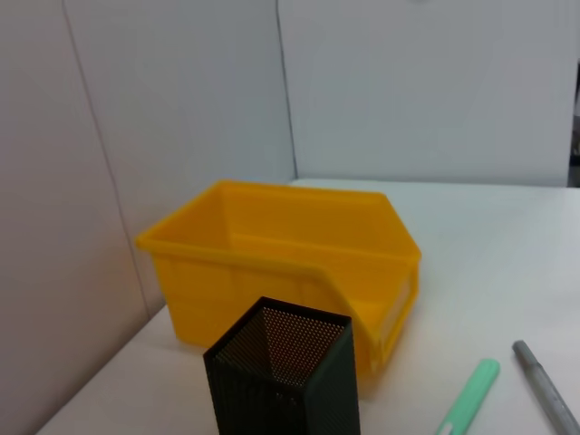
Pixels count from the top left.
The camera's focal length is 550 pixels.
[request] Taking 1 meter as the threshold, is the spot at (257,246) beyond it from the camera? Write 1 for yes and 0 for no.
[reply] 0
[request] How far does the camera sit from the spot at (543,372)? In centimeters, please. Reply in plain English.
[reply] In camera coordinates, the spot at (543,372) has a depth of 43 centimeters.
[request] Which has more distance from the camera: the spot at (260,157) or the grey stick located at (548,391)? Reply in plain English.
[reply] Of the grey stick located at (548,391) and the spot at (260,157), the one sitting further away is the spot at (260,157).
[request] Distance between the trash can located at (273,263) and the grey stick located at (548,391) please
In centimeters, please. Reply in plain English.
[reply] From the trash can located at (273,263) to the grey stick located at (548,391) it is 22 centimeters.
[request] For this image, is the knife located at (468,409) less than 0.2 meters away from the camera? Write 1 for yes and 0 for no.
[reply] 0
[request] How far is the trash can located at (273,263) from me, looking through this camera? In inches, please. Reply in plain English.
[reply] In this image, the depth of the trash can located at (273,263) is roughly 16 inches.
